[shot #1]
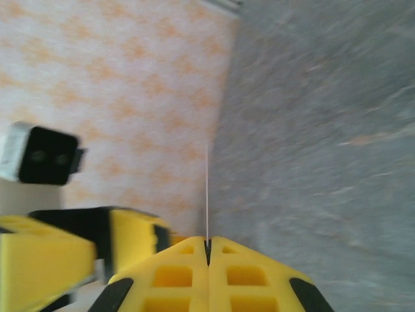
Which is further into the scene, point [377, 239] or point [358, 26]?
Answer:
Point [358, 26].
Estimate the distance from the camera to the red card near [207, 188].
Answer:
Approx. 59.3 cm.
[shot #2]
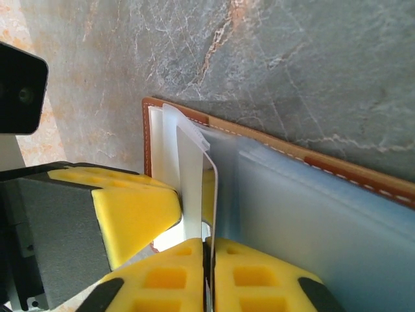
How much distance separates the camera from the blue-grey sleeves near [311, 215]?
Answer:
Approx. 6.7 cm.
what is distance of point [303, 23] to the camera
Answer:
Approx. 6.2 cm.
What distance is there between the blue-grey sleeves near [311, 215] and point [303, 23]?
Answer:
Approx. 4.9 cm.
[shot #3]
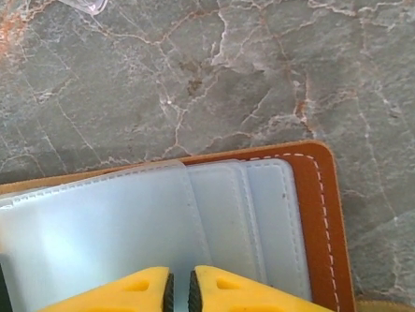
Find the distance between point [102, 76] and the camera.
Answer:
Approx. 9.7 cm.
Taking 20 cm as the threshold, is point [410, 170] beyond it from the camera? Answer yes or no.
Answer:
No.
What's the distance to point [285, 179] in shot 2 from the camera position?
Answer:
Approx. 7.3 cm.
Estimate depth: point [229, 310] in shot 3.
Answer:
Approx. 7.0 cm.
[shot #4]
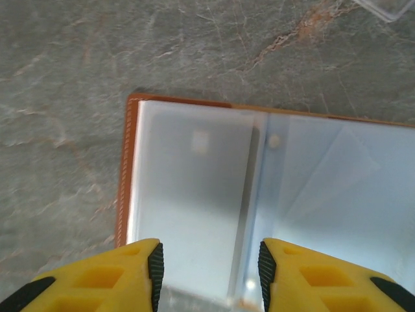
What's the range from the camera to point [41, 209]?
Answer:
Approx. 17.3 cm.
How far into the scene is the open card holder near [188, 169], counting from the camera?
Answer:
Approx. 12.6 cm.
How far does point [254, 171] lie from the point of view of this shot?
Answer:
Approx. 11.6 cm.
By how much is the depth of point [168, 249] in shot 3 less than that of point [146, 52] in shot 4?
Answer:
4.4 cm.
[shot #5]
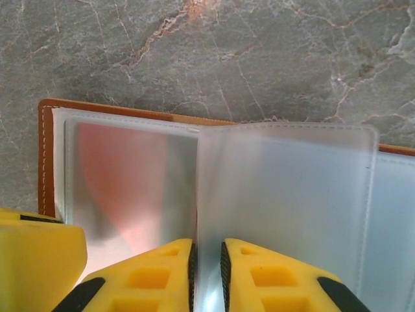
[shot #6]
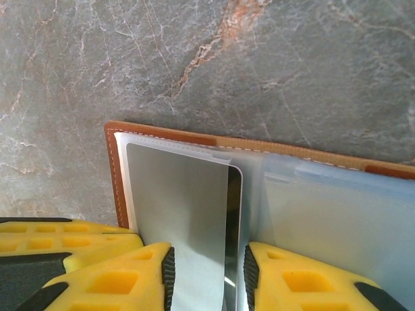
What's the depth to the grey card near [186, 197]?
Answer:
Approx. 9.9 cm.
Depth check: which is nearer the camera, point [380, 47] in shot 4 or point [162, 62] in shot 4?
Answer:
Point [380, 47] in shot 4.
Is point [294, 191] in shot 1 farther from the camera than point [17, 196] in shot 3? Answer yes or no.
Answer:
Yes.
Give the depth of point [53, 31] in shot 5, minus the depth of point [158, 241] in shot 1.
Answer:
-8.1 cm.
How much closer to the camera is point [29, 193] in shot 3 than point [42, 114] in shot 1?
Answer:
44.1 cm.
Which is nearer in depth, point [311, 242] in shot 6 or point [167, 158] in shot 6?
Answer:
Point [311, 242] in shot 6.
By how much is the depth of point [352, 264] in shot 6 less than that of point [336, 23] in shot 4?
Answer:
3.6 cm.
